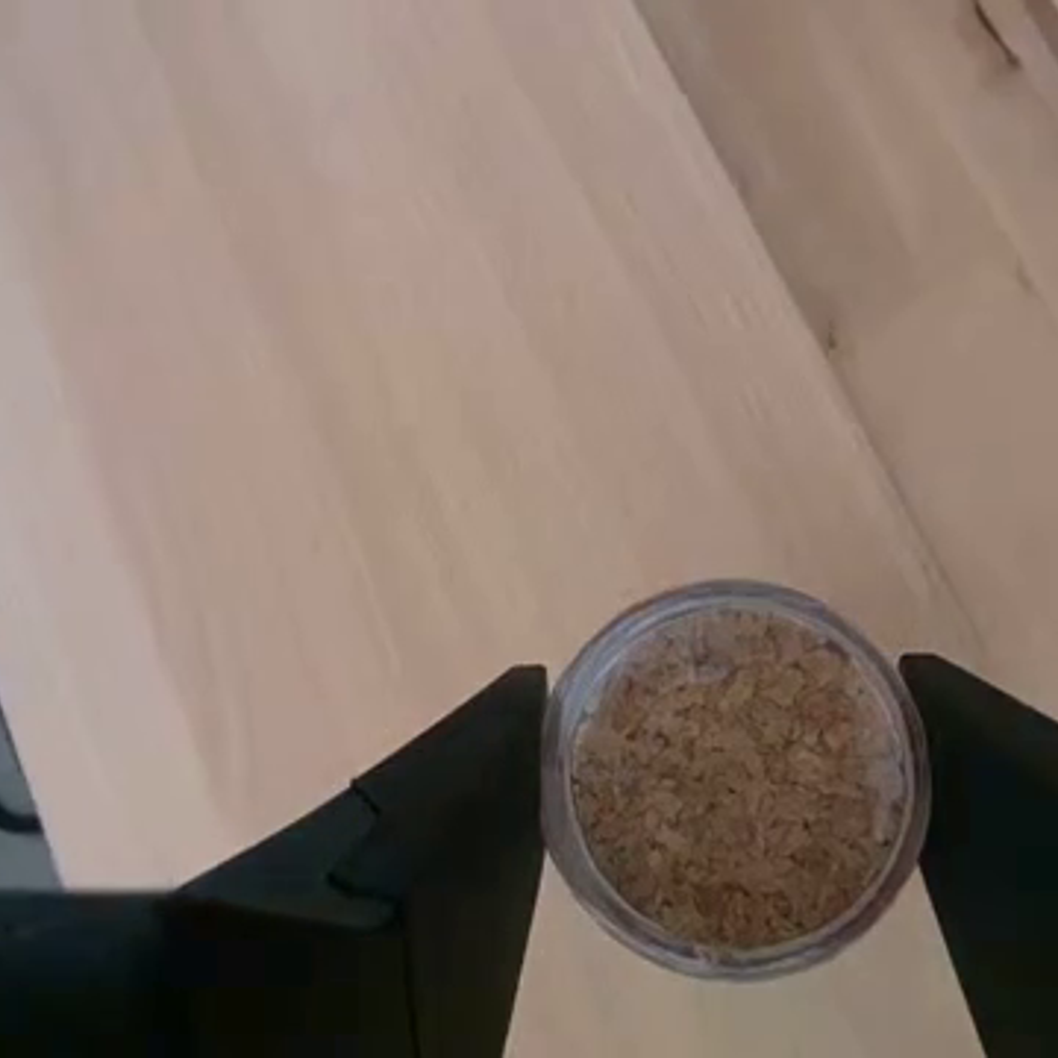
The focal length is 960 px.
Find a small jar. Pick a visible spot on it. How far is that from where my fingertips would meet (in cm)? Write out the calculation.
Where the fingertips would meet: pixel (736, 705), depth ≈ 11.0 cm
Small jar: pixel (768, 601), depth ≈ 9.0 cm
Forward = object depth − fingertip depth = 9.0 − 11.0 = -2.0 cm
Right of the fingertips ≈ 0.1 cm
Down from the fingertips ≈ -1.3 cm
Total distance = √(forward² + right² + down²) = √((-2.0)² + 0.1² + (-1.3)²) = 2.4 cm
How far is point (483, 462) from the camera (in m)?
0.173
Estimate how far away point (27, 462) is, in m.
0.211
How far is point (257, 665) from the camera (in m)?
0.189
